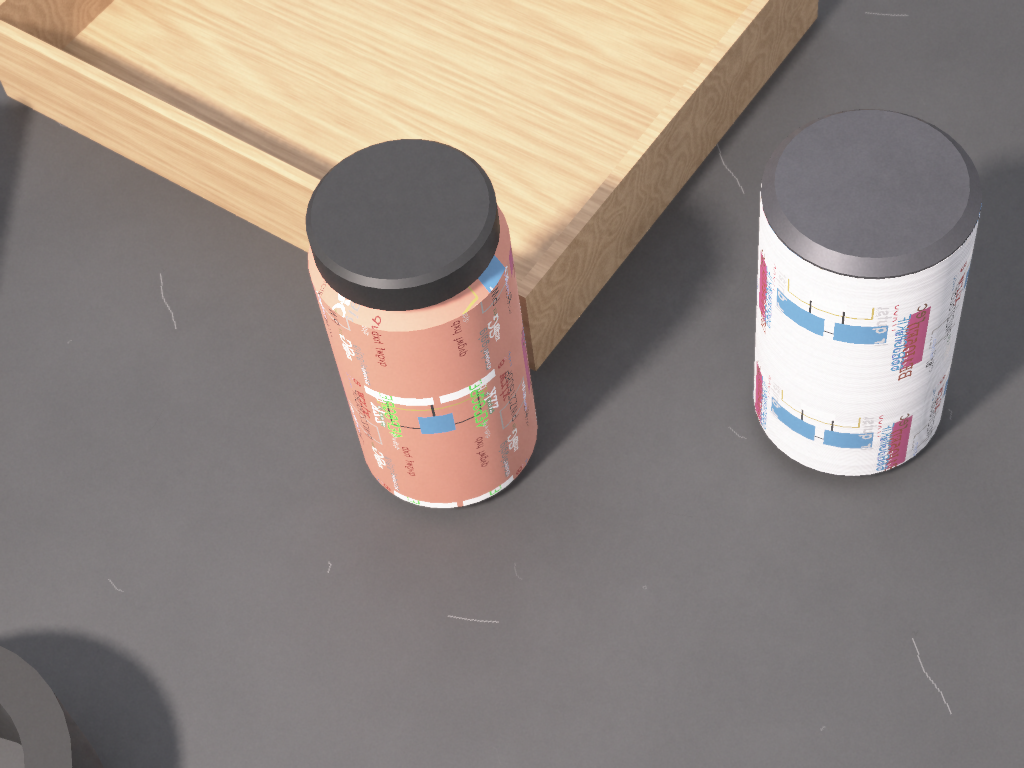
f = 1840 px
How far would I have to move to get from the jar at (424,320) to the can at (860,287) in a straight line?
Approximately 13.0 centimeters.

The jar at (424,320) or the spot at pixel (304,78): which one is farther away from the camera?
The spot at pixel (304,78).

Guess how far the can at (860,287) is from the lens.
Approximately 54.3 centimeters.

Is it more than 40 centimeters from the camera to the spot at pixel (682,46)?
Yes.

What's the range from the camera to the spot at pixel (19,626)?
Approximately 63.4 centimeters.

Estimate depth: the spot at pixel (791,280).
Approximately 55.8 centimeters.

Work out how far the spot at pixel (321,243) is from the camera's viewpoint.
Approximately 54.6 centimeters.

